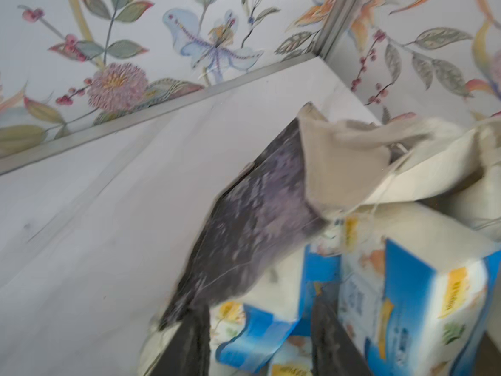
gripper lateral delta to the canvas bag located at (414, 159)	right 10 cm
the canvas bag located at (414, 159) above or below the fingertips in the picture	above
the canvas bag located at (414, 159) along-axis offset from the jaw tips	11 cm
